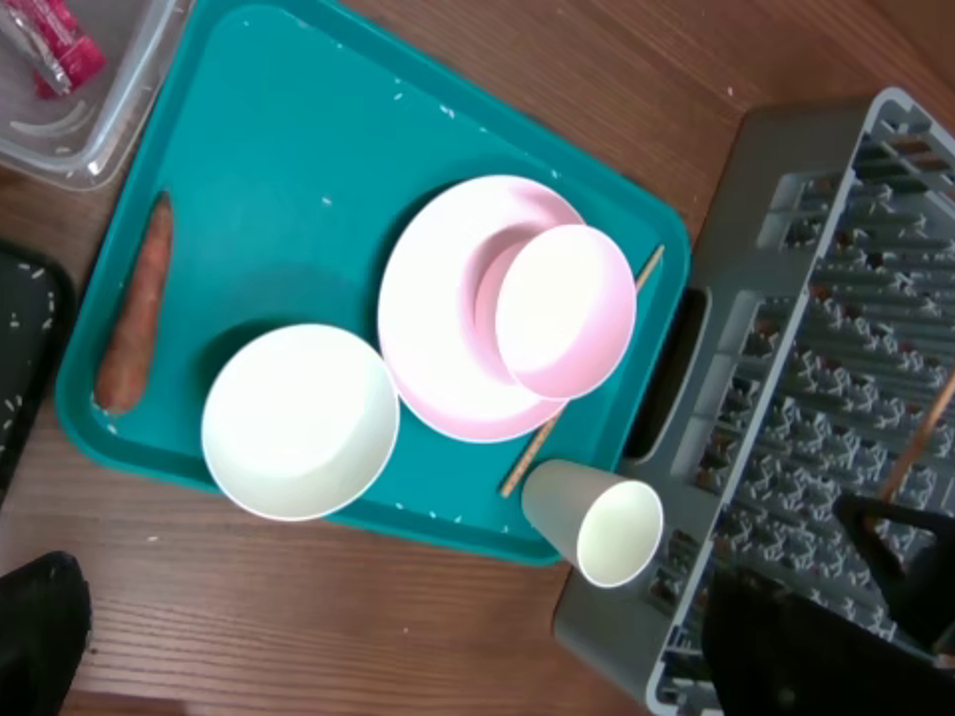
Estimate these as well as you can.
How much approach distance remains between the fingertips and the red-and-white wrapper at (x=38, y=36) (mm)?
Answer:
263 mm
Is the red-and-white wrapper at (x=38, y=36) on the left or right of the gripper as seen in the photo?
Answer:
Left
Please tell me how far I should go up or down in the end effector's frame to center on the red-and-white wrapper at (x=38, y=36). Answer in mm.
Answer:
Up: 77 mm
